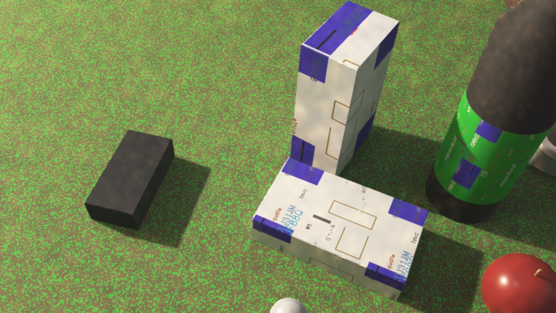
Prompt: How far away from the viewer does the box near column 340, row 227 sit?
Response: Along the camera's viewing axis, the box near column 340, row 227 is 53.9 cm out.

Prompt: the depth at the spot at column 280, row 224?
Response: The photo places the spot at column 280, row 224 at a depth of 53.8 cm.

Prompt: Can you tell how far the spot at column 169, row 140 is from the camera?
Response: From where the picture was taken, the spot at column 169, row 140 is about 61.6 cm away.

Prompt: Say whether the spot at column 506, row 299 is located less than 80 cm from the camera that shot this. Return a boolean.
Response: true

